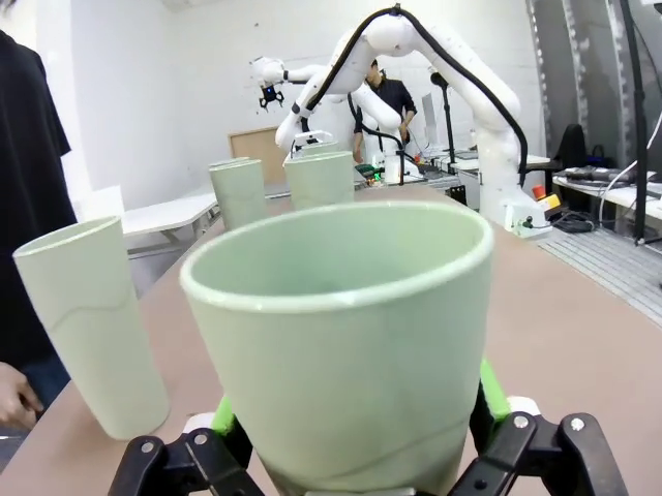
estimated depth of the point at (437, 148) ... 9.8 feet
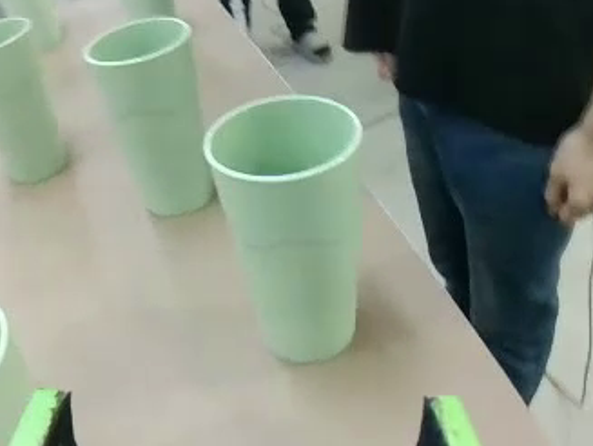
estimated depth of the point at (588, 303) ... 5.4 feet
